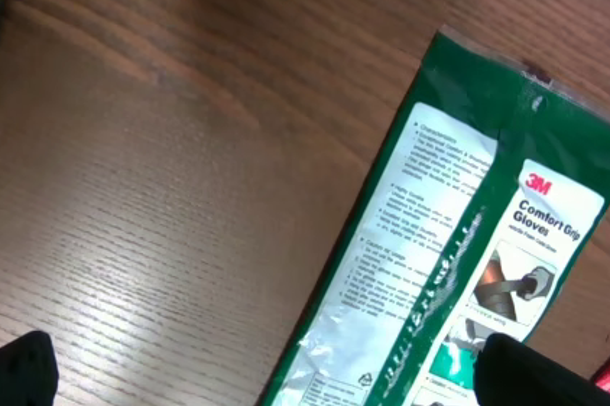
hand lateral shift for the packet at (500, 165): Right by 0.130m
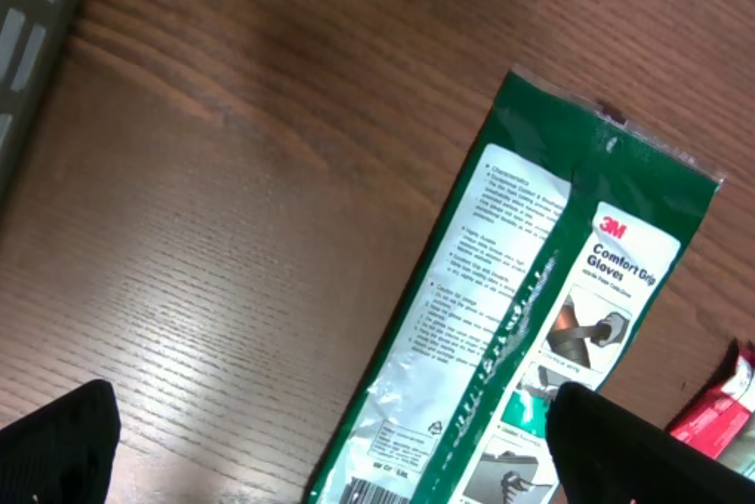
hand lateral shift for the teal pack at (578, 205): Right by 0.133m
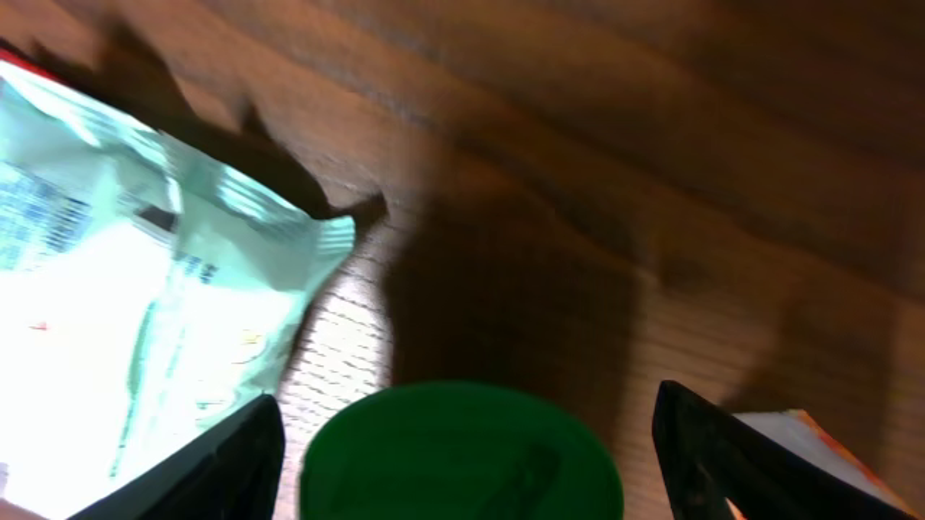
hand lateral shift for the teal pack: Left by 0.062m
